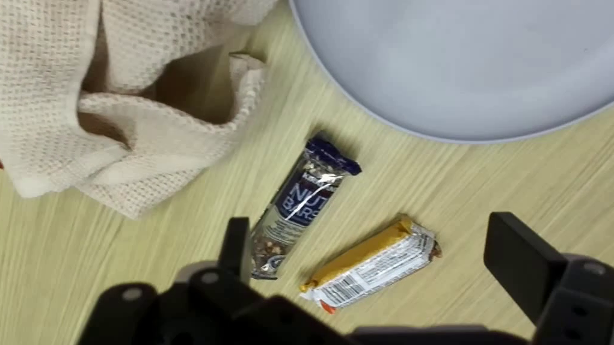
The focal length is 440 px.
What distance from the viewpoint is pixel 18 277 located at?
418mm

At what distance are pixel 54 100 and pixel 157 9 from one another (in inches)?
3.37

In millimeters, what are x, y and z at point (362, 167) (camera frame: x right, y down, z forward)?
(43, -3, 346)

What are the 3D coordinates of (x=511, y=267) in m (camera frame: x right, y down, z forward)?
(0.066, 0.031, 0.144)

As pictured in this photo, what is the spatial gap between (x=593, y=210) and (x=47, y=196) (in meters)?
0.451

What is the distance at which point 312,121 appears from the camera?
326mm

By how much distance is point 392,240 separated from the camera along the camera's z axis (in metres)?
0.358

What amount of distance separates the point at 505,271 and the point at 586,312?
58mm

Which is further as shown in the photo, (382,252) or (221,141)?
(382,252)

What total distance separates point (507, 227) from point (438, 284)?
11.06 inches

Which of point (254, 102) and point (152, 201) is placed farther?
point (152, 201)

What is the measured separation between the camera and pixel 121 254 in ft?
1.311

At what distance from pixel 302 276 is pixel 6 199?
0.887ft

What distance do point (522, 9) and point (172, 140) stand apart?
0.242 m

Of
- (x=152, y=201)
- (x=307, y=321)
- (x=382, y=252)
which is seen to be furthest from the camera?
(x=382, y=252)

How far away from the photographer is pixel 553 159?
338mm

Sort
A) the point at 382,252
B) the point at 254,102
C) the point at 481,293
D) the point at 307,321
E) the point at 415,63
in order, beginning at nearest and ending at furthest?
the point at 307,321, the point at 254,102, the point at 415,63, the point at 382,252, the point at 481,293

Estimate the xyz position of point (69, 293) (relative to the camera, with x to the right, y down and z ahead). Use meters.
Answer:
(-0.239, 0.122, 0.429)

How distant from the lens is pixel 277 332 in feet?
0.276

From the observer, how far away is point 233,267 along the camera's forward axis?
4.75 inches

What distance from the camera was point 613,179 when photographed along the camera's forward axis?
0.345 metres

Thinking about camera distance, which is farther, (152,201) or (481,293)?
(481,293)

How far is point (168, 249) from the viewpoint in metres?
0.394
